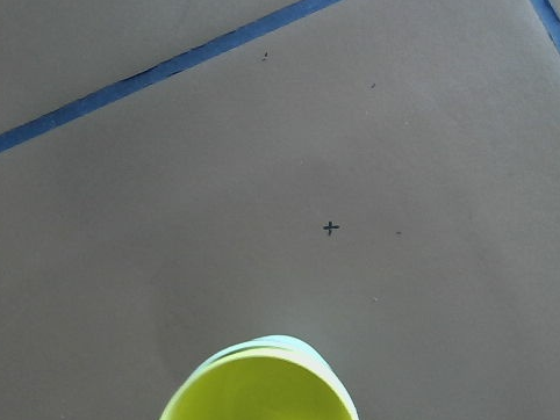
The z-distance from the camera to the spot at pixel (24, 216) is 12.2 inches.
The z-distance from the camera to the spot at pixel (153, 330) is 11.8 inches.
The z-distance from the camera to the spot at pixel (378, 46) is 11.9 inches.
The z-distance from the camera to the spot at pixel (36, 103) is 12.4 inches.
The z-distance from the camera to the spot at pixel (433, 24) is 11.9 inches.
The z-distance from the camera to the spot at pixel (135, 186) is 12.1 inches.
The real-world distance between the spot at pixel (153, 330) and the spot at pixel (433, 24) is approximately 9.2 inches.
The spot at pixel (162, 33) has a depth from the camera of 12.3 inches.
